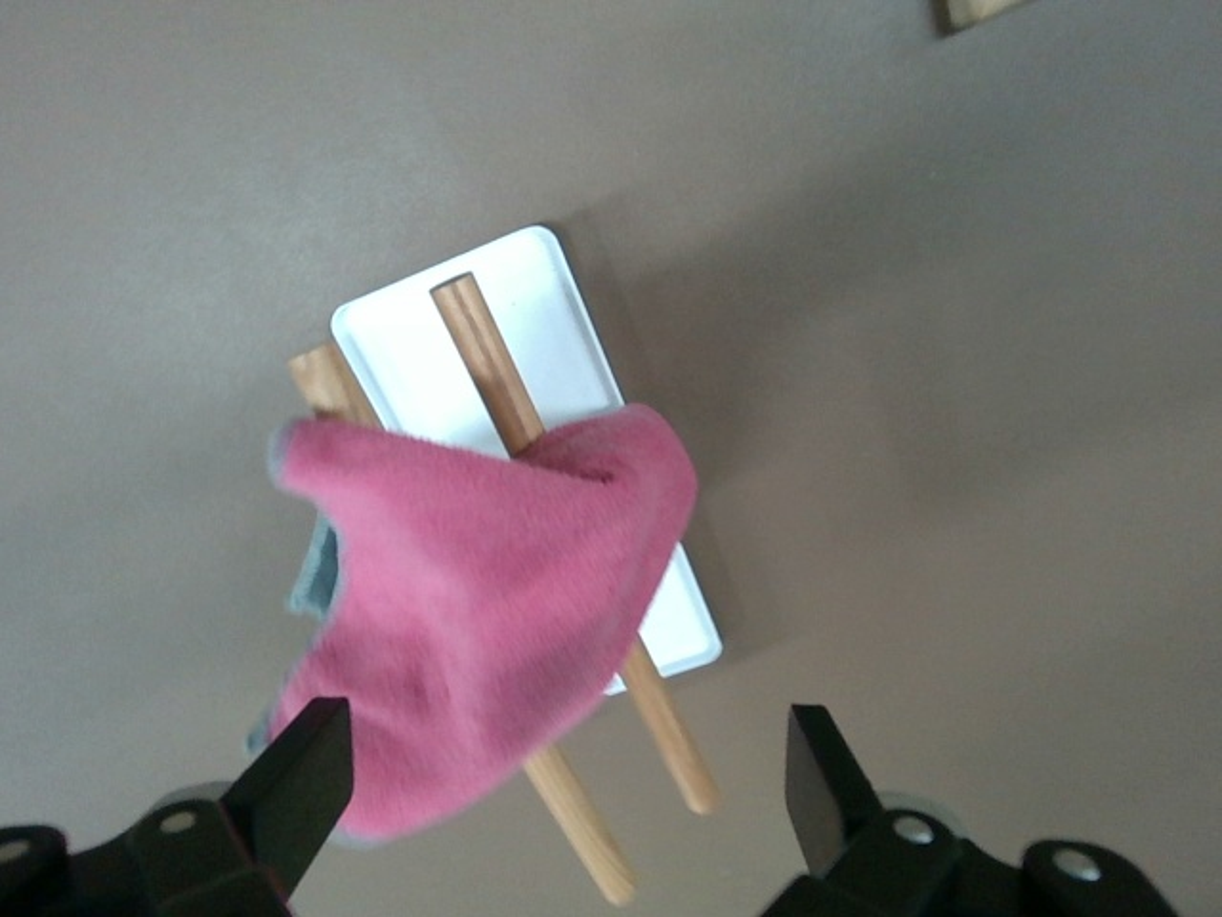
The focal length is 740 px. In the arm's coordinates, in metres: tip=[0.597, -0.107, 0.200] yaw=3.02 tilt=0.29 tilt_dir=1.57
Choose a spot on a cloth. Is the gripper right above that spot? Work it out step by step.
Cloth: at (499, 581)
Spot straight below the gripper: (573, 631)
Gap right in the picture ≈ -0.018 m
Gap up in the picture ≈ 0.019 m
Picture right, in the arm's axes = (cos(yaw), sin(yaw)) = (cos(3.02), sin(3.02)) = (-0.993, 0.121)
Picture up, in the arm's axes = (-sin(yaw), cos(yaw)) = (-0.121, -0.993)
Move = gap right × picture right + gap up × picture up = -0.018 × (-0.993, 0.121) + 0.019 × (-0.121, -0.993) = (0.016, -0.021) m
Goal = tip + move = (0.597, -0.107) + (0.016, -0.021) = (0.613, -0.128) m
Distance to move = √(0.016² + (-0.021)²) = 0.026 m
Lined up (within 0.02 m)? 0.026 ≥ 0.02, so no
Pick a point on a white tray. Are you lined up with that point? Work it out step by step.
White tray: at (392, 335)
Spot straight below the gripper: (573, 631)
Gap right in the picture ≈ -0.079 m
Gap up in the picture ≈ 0.055 m
Picture right, in the arm's axes = (cos(yaw), sin(yaw)) = (cos(3.02), sin(3.02)) = (-0.993, 0.121)
Picture up, in the arm's axes = (-sin(yaw), cos(yaw)) = (-0.121, -0.993)
Move = gap right × picture right + gap up × picture up = -0.079 × (-0.993, 0.121) + 0.055 × (-0.121, -0.993) = (0.072, -0.064) m
Goal = tip + move = (0.597, -0.107) + (0.072, -0.064) = (0.669, -0.171) m
Distance to move = √(0.072² + (-0.064)²) = 0.096 m
Lined up (within 0.02 m)? 0.096 ≥ 0.02, so no
